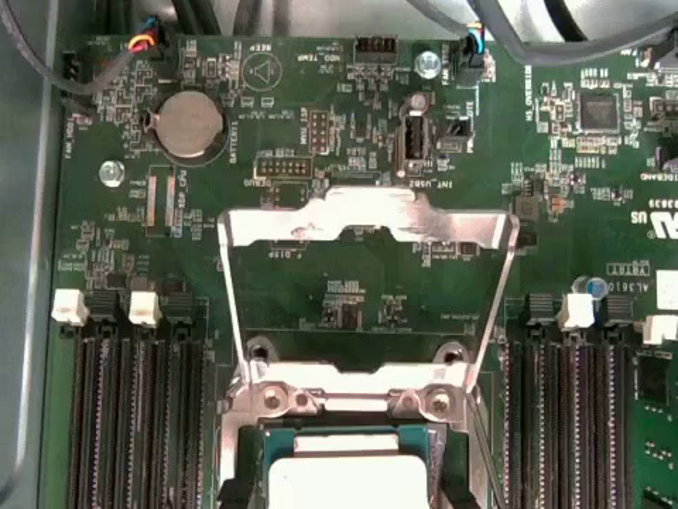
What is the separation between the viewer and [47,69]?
144 mm

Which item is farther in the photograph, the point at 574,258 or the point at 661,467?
the point at 574,258

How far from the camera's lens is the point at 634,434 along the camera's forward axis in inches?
6.09

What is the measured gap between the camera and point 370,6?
189 millimetres

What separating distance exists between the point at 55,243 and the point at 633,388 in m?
0.170

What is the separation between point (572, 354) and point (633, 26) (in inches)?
4.43

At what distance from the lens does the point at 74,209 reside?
165mm

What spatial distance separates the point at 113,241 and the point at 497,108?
12.2 centimetres

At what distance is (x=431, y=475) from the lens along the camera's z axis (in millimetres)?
153

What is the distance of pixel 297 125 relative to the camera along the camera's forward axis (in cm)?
16.9

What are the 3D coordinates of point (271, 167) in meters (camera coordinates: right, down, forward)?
(-0.020, -0.026, 0.168)

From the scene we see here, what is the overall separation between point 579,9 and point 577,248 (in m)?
0.083

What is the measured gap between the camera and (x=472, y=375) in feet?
0.516

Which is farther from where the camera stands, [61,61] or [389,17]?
[389,17]

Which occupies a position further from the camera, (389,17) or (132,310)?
(389,17)

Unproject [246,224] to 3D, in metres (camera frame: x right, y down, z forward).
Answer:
(-0.026, -0.009, 0.159)

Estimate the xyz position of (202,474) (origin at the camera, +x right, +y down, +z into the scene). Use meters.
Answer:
(-0.039, 0.063, 0.156)

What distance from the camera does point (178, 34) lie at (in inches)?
6.76

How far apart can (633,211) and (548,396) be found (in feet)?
0.199

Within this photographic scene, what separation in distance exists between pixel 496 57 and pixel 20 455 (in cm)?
18.0

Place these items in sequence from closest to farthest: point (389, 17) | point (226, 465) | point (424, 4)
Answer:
point (424, 4)
point (226, 465)
point (389, 17)

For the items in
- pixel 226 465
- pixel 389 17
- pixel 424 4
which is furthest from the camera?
pixel 389 17

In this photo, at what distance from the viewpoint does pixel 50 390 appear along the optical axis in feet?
0.513
